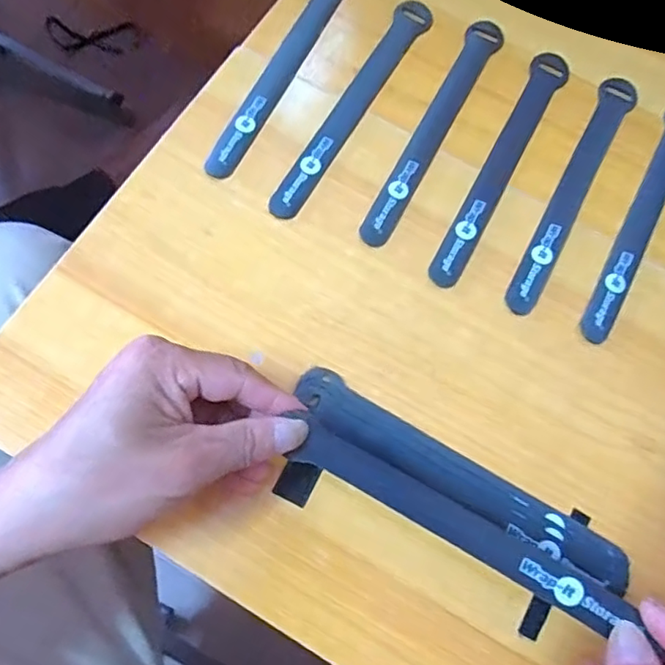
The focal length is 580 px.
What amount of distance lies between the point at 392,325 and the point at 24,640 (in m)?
0.295

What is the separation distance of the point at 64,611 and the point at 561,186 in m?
0.427

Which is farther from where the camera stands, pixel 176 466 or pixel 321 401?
pixel 321 401

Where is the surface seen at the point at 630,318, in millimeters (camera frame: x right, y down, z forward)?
(184, -8, 359)

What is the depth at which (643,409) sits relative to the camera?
1.118 ft

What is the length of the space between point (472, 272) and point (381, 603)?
0.198 meters

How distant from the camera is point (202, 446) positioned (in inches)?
9.88

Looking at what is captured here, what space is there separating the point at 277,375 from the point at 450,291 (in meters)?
0.119

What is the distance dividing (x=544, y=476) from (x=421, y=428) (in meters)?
0.073

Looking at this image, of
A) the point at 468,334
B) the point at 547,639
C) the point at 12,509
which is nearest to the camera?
the point at 12,509

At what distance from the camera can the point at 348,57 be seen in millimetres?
405

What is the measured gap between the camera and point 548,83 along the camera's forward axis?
0.409 m

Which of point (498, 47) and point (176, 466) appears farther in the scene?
point (498, 47)

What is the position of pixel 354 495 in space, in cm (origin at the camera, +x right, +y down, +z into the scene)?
(1.2, 8.9, 31.6)

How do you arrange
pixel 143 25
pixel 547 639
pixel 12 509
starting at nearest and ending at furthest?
1. pixel 12 509
2. pixel 547 639
3. pixel 143 25

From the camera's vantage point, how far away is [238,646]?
0.687 m

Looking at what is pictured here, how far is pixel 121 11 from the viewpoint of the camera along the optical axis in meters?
1.055

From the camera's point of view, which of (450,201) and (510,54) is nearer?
(450,201)

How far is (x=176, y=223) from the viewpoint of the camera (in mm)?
360

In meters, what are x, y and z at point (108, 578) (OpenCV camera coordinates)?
(-0.155, 0.171, 0.401)

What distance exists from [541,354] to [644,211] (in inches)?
5.00

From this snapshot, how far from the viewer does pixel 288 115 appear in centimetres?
38.8

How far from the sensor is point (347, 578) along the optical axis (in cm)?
30.7
